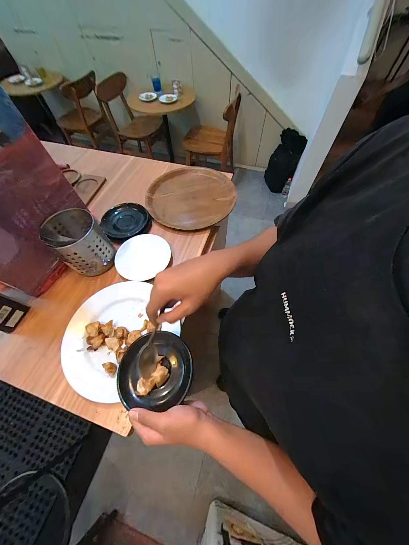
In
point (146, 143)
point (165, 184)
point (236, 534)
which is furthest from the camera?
point (146, 143)

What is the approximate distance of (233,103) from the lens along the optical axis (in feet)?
4.58

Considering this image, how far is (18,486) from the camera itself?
0.96 metres

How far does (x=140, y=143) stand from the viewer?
2.28 meters

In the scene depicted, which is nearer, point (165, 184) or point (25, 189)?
point (25, 189)

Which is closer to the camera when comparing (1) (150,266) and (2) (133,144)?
(1) (150,266)

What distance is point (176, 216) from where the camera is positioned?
615mm

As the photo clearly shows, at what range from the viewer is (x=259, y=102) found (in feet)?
5.78

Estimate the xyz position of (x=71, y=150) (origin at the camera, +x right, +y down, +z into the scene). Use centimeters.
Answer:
(-56.0, -51.4, 82.5)

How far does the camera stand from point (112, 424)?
0.37 metres

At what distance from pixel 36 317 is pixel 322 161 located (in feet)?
6.31

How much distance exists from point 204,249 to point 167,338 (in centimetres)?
28.8

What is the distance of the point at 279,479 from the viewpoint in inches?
10.87

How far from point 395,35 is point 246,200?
4.850 feet

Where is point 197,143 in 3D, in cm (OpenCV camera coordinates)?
(-6.6, -117.8, 179.1)

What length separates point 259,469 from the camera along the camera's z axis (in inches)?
11.13

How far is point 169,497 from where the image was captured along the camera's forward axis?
1025mm

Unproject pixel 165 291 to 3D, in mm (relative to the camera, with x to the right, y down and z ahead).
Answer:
(-57, 28, 284)

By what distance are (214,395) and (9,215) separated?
1280 mm

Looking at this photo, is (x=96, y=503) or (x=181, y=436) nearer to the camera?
(x=181, y=436)

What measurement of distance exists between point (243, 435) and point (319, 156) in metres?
1.77

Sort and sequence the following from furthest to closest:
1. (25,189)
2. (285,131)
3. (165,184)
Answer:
(285,131)
(165,184)
(25,189)

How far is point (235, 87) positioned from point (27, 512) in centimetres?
289.0
